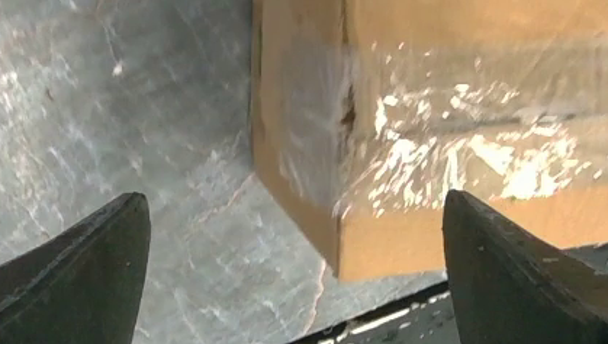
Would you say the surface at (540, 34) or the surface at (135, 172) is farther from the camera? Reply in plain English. That's the surface at (135, 172).
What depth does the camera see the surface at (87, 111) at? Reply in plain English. Roughly 10.7 inches from the viewpoint.
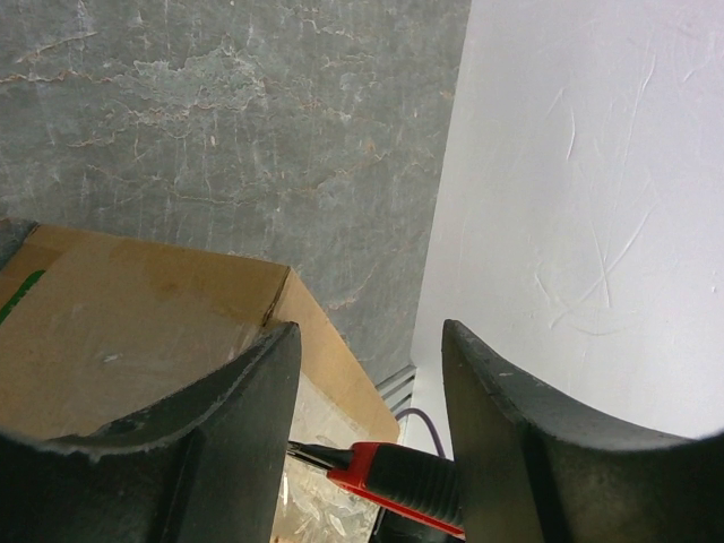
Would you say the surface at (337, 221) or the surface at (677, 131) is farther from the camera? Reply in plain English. That's the surface at (677, 131).
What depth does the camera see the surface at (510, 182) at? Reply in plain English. Roughly 26.9 inches from the viewpoint.
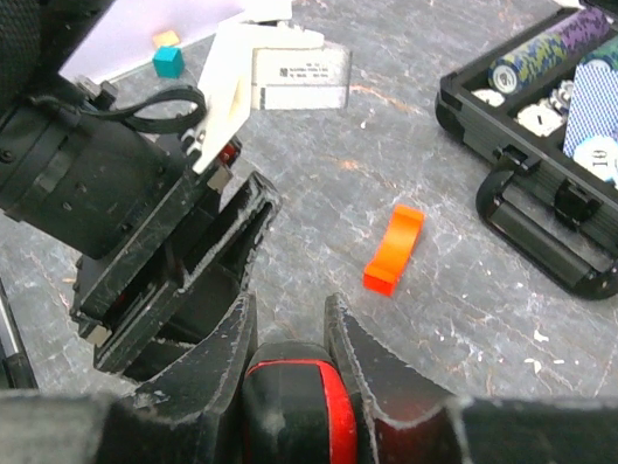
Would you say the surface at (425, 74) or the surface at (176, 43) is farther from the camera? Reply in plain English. That's the surface at (176, 43).
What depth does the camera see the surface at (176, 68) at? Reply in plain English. Roughly 23.0 inches from the viewpoint.
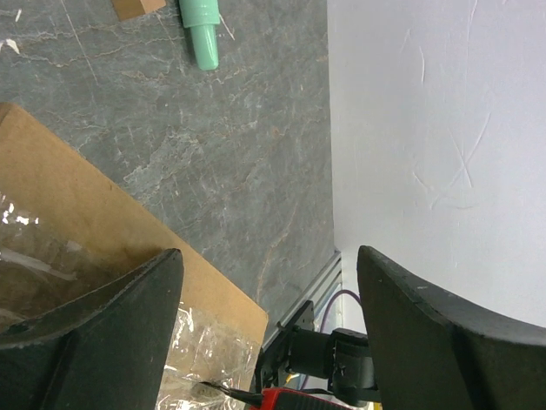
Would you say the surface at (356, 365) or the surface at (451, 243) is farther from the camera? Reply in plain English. That's the surface at (451, 243).
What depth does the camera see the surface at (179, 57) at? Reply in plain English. Roughly 12.8 inches from the viewpoint.
